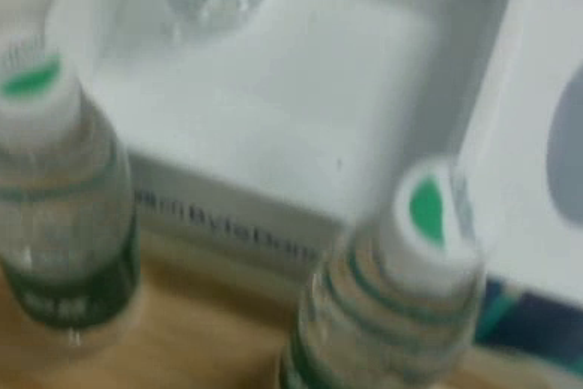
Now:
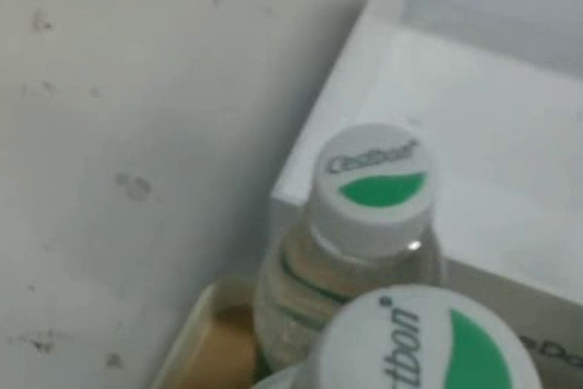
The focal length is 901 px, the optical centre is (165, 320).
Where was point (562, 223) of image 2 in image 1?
[296, 122]
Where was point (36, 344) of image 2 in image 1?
out of view
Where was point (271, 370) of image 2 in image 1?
[6, 267]
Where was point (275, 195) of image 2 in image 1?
hidden
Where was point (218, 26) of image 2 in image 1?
out of view
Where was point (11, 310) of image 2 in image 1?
out of view
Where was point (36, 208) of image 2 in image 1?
out of view
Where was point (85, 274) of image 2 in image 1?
out of view
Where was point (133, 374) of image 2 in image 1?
out of view
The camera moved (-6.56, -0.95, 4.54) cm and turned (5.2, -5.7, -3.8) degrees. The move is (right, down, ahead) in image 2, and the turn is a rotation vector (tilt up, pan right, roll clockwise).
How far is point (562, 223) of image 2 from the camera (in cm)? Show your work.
Match in image 1: (296, 122)
Lens distortion: small
Without the rotation = (296, 122) rotated by (-5.2, 5.7, 3.8) degrees = (397, 215)
Disparity in x = 397 - 562 = -165 px
Pixels from centre = 397 - 165 = 232 px
Depth = (focal length × move right - pixels from centre × move ahead) / disparity = (901 × (-6.56) - 232 × 4.54) / (-165) = (-5910.56 - 1053.28) / (-165) = -6963.84 / (-165) = 42.2 cm
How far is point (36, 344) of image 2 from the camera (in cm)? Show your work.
Match in image 1: out of view, so can't triangulate
Depth by eye ≈ 42.9 cm
